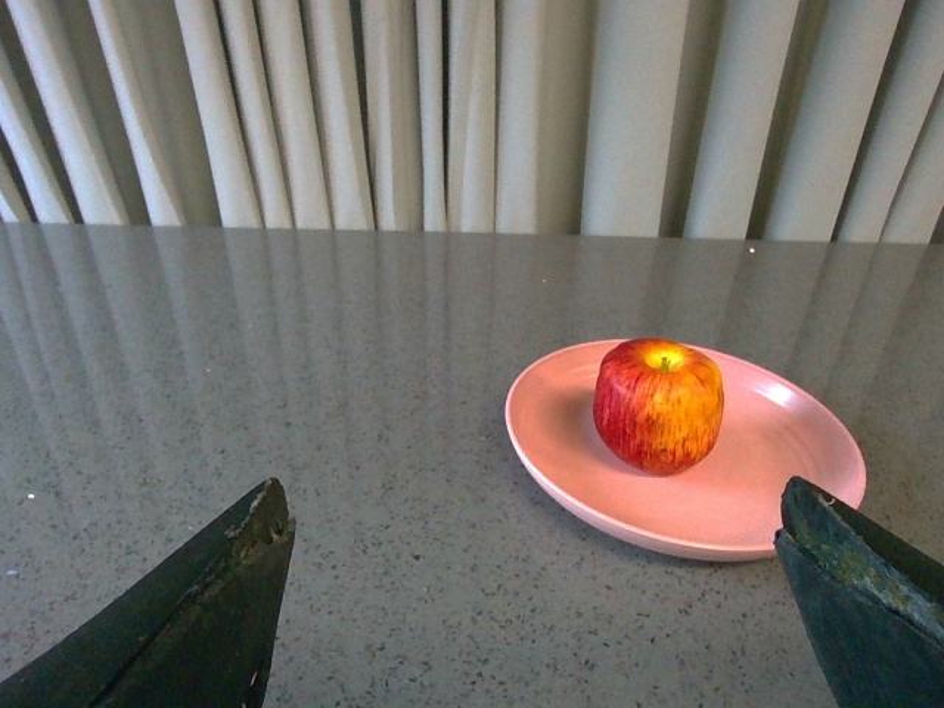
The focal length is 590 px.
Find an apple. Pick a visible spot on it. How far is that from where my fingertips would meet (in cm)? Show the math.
Where the fingertips would meet: at (523, 486), depth ≈ 10.2 cm
Apple: at (658, 406), depth ≈ 29.7 cm
Ahead = object depth − fingertip depth = 29.7 − 10.2 = 19.5 cm
Right of the fingertips ≈ 8.5 cm
Down from the fingertips ≈ 0.1 cm
Straight-line distance = √(ahead² + right² + down²) = √(19.5² + 8.5² + 0.1²) = 21.3 cm
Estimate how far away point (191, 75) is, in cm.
65.8
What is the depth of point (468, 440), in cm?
36.4
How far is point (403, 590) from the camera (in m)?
0.265
